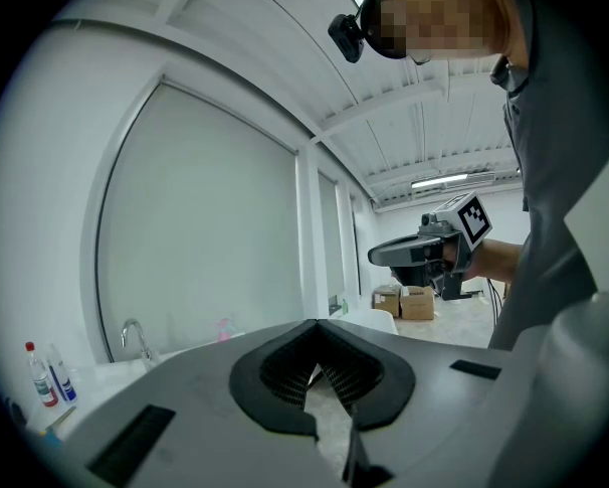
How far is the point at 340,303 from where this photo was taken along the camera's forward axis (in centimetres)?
235.8

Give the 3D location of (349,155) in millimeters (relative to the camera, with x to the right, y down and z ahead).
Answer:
(735, -1489, 2269)

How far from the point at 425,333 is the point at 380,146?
9.913ft

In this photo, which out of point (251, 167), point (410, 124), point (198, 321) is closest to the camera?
point (198, 321)

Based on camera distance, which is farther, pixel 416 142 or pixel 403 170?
pixel 403 170

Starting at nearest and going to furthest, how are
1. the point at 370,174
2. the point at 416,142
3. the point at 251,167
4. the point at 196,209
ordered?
the point at 196,209
the point at 251,167
the point at 416,142
the point at 370,174

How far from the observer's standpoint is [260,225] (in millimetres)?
1280

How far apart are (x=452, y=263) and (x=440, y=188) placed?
464.2cm

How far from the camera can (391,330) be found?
112.5cm

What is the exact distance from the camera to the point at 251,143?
1.276 metres

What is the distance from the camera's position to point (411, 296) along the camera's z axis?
2.271 m

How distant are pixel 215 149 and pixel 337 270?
205.9 centimetres

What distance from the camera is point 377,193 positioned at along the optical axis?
3.573 metres

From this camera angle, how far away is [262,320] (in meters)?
1.155

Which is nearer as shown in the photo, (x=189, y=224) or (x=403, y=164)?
(x=189, y=224)

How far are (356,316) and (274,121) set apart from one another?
99.33 inches

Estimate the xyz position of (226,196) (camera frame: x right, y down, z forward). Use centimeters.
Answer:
(-58.9, -35.6, 105.8)

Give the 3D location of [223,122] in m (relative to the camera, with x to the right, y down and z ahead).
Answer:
(-0.716, -1.058, 1.035)

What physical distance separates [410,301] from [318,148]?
2.950 m

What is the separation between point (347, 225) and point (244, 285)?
1.864 meters

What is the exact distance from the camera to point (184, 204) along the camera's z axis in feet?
2.669

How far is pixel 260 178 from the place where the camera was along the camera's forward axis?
1.334m

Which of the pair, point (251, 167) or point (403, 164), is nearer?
point (251, 167)
